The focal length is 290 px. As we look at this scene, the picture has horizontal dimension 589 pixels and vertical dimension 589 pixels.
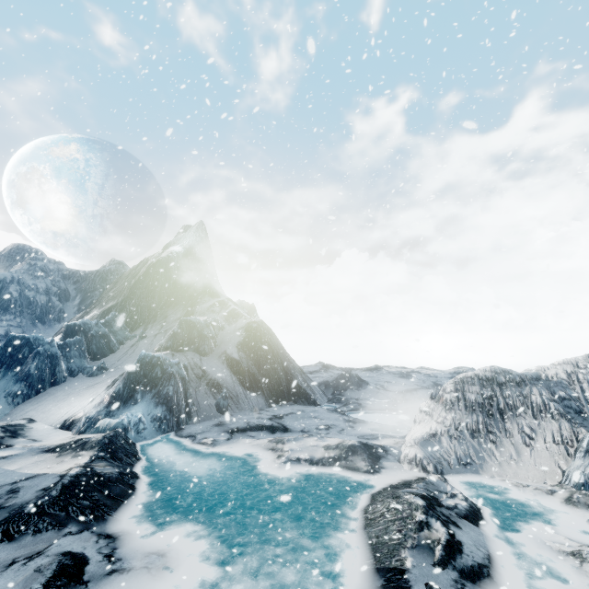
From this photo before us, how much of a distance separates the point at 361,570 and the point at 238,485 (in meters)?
7.48

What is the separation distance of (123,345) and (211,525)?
114 feet

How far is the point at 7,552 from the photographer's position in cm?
853

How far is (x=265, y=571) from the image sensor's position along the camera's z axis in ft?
27.5

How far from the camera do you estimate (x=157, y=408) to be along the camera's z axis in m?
23.6

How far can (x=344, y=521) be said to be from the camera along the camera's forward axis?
1083 centimetres

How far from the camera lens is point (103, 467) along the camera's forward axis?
46.0 ft

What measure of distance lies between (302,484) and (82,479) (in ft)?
30.9

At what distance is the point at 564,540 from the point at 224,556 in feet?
35.4

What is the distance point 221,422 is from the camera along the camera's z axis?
77.2 ft

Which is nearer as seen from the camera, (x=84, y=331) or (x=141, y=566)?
(x=141, y=566)

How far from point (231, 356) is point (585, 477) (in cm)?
2949

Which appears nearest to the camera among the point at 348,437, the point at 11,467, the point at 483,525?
the point at 483,525

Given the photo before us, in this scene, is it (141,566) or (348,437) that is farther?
(348,437)

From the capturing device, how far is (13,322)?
5881 centimetres

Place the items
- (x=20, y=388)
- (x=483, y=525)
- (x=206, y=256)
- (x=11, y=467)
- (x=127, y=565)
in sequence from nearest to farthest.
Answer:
(x=127, y=565), (x=483, y=525), (x=11, y=467), (x=20, y=388), (x=206, y=256)

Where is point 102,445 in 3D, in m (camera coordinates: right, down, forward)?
(-10.34, 8.16, 15.88)

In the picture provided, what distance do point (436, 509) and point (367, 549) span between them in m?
2.95

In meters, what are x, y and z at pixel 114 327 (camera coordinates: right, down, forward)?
(-24.99, 4.54, 40.91)

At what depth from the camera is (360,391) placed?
4381 cm

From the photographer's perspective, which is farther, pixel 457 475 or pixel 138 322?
pixel 138 322

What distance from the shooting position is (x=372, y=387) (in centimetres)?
4438

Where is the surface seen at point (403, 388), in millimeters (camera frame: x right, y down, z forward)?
(16502, 14274, 44562)
